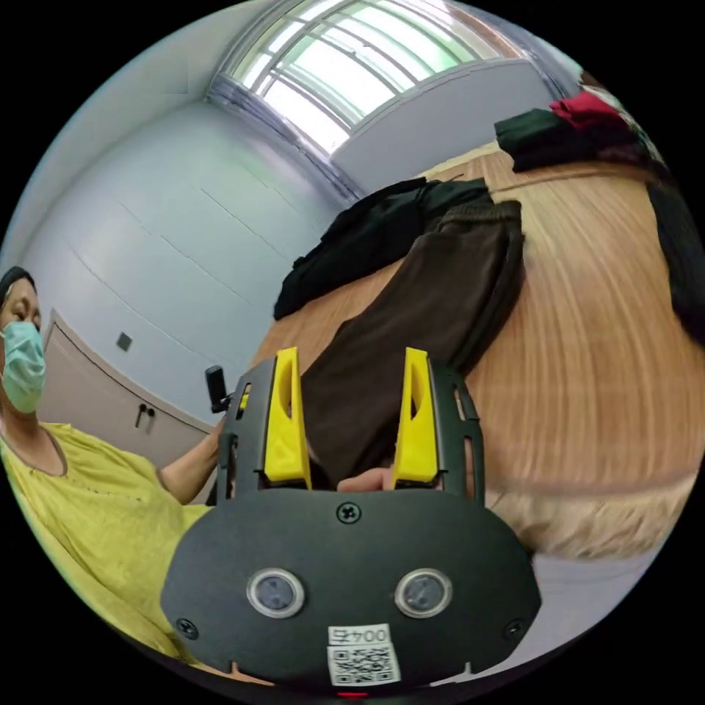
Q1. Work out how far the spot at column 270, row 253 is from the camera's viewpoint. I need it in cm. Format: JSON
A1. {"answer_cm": 166.4}

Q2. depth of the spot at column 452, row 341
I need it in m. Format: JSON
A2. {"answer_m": 0.264}

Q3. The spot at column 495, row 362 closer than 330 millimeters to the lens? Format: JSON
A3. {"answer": true}

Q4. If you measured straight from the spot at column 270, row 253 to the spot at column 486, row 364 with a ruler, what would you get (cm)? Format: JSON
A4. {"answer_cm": 197.8}

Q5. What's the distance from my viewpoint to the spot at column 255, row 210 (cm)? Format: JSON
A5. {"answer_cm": 152.4}

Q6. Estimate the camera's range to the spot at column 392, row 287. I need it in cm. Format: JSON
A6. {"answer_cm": 40.9}

